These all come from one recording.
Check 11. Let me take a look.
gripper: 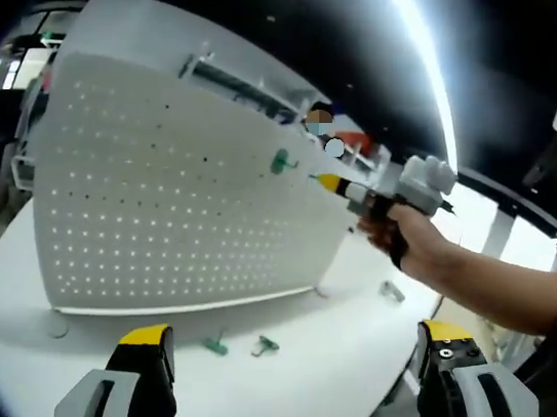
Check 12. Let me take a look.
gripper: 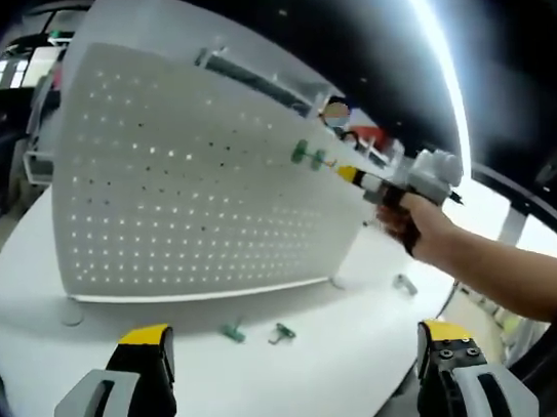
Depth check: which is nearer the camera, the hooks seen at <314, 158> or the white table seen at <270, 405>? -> white table
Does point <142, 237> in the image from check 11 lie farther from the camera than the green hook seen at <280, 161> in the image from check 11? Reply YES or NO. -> NO
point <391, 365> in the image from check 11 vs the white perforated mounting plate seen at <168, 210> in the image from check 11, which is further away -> point <391, 365> in the image from check 11
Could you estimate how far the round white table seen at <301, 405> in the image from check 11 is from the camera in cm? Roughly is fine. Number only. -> 23
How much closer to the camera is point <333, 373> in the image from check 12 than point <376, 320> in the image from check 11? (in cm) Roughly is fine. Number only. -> 27
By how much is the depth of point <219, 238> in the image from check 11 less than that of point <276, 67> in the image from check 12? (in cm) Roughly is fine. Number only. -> 228
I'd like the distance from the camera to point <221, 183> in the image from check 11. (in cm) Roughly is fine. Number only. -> 32
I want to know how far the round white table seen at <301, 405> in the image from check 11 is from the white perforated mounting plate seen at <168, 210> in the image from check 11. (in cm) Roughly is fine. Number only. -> 36
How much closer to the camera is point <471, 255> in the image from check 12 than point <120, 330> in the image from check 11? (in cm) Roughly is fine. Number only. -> 8
